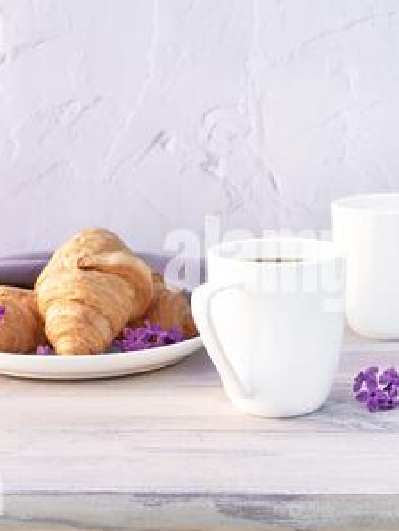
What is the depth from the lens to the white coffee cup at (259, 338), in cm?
114.8
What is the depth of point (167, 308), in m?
1.31
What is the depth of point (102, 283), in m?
1.27
